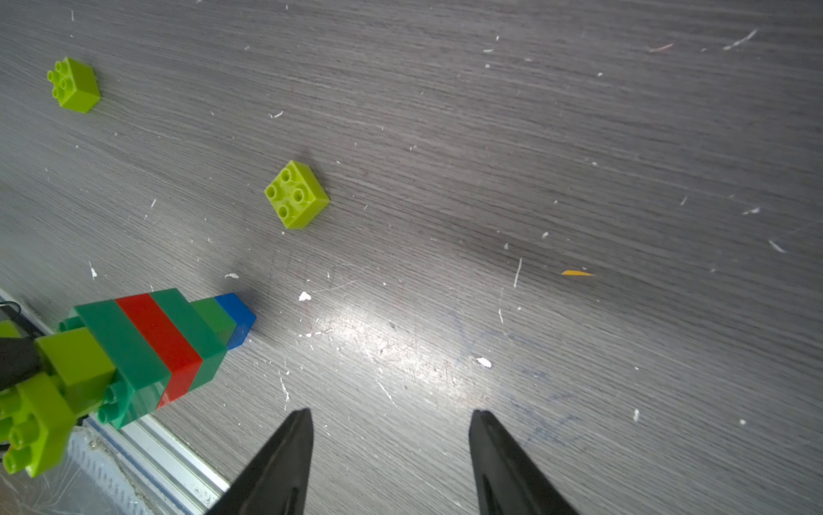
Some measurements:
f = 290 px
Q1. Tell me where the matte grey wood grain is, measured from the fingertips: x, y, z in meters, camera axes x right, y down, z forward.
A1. (0.094, -0.107, 0.063)

